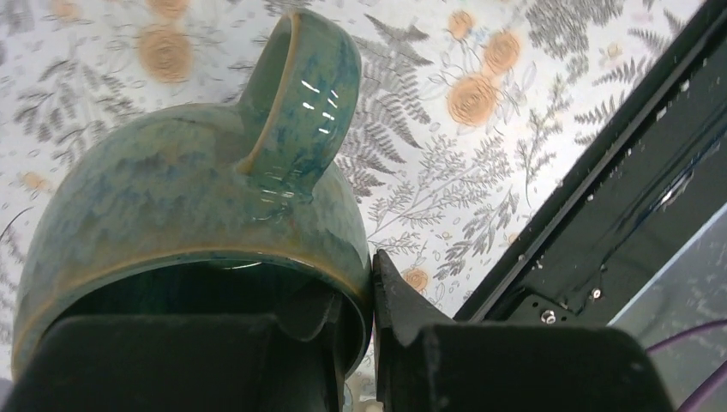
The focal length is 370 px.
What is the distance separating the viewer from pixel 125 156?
94mm

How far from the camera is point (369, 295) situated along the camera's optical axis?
0.341ft

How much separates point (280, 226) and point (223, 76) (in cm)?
23.3

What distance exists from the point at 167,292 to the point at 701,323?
52.9cm

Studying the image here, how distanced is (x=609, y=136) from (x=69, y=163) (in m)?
0.45

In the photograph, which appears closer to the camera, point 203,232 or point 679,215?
point 203,232

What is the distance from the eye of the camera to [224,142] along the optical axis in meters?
0.10

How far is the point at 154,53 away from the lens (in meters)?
0.27

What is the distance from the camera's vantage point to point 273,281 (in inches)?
5.90

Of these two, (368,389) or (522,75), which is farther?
(368,389)

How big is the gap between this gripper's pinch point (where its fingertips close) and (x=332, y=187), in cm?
4.7

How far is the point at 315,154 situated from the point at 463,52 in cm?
23.9

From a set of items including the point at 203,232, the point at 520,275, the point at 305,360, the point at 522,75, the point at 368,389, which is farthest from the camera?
the point at 368,389

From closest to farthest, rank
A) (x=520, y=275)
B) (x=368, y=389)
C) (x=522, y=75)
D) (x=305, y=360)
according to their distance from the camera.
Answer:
(x=305, y=360) < (x=522, y=75) < (x=520, y=275) < (x=368, y=389)

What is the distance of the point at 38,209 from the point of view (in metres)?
0.31

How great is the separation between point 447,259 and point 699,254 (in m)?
0.26

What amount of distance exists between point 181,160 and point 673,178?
16.16 inches

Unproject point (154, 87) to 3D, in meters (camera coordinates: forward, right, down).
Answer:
(0.279, -0.161, -0.093)

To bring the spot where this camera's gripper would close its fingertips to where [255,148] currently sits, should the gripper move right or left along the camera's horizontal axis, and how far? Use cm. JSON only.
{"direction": "left", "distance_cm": 2.4}

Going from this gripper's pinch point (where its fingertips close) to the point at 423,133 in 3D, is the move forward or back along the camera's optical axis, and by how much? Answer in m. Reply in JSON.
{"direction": "forward", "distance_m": 0.157}

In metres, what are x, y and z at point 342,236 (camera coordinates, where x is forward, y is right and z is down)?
(0.104, -0.006, 0.007)

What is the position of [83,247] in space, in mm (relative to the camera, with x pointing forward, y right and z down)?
(82, -63, 8)

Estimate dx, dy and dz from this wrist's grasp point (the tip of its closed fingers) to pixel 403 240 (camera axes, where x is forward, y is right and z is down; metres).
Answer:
(0.194, 0.038, 0.010)

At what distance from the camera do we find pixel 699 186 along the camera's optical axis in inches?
13.30

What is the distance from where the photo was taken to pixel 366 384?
0.41 metres

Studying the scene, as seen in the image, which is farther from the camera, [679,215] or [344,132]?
[679,215]

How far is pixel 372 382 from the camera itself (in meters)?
0.41
